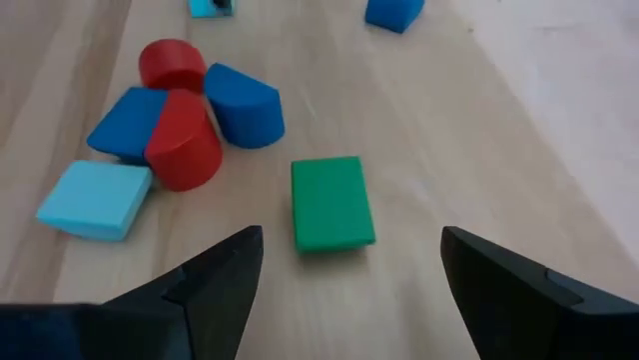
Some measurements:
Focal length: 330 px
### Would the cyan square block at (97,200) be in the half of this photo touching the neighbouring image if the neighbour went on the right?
No.

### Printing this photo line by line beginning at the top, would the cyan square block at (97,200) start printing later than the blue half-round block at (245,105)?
Yes.

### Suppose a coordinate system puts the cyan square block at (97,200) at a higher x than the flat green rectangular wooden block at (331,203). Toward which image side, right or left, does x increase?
Left.

